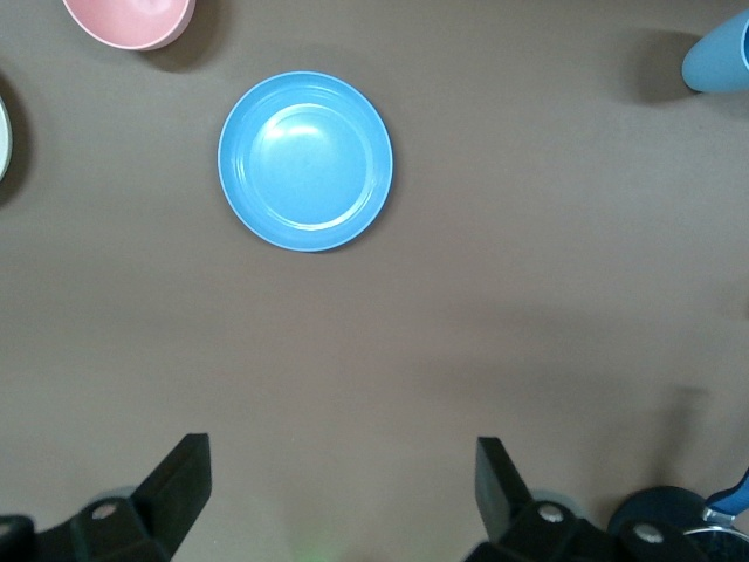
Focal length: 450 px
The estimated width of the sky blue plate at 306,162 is 7.9 in.
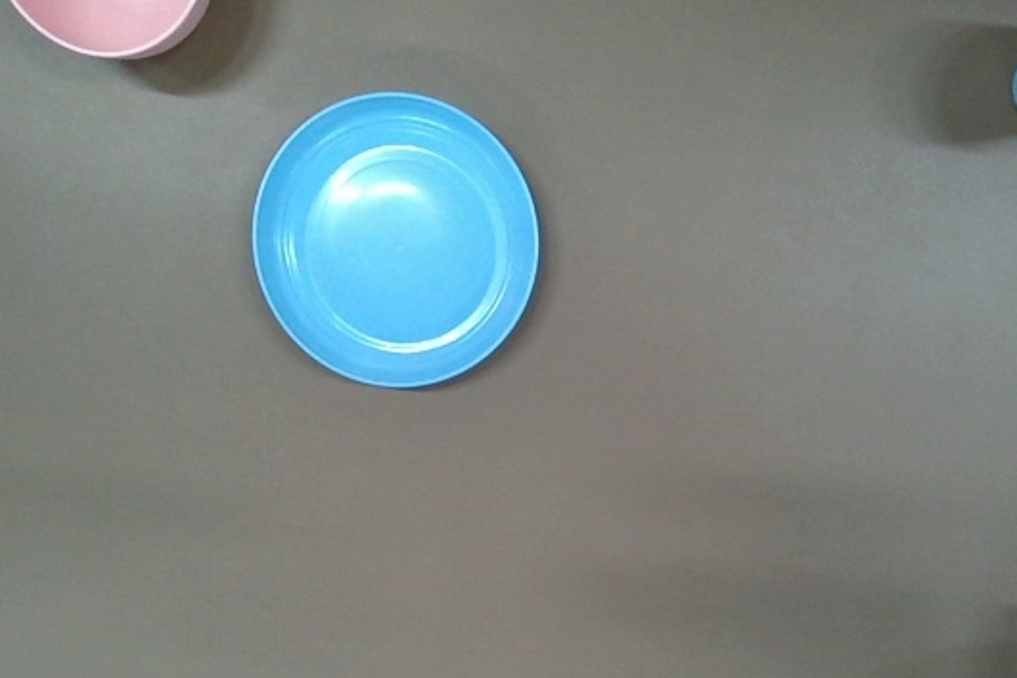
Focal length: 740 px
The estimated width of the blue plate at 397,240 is 8.0 in.
